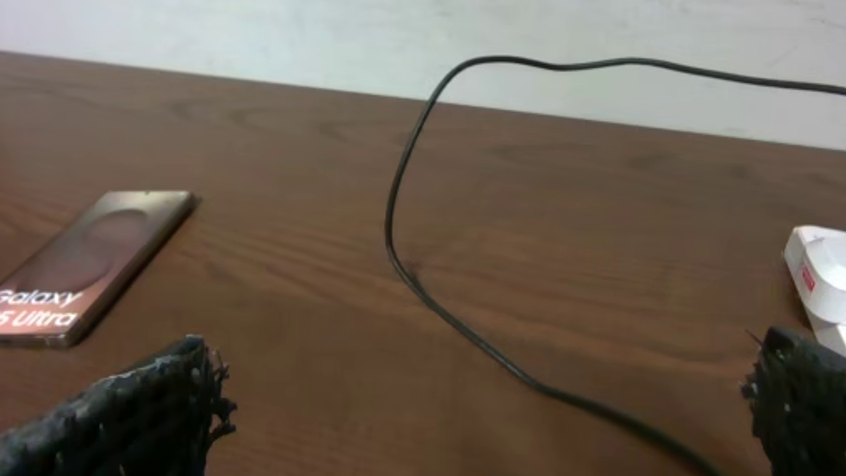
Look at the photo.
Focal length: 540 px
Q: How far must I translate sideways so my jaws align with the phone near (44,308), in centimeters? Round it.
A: 26 centimeters to the left
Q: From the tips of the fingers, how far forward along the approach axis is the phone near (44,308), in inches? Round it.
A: approx. 7 inches
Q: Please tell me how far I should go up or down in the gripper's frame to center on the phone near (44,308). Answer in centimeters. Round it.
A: 13 centimeters down
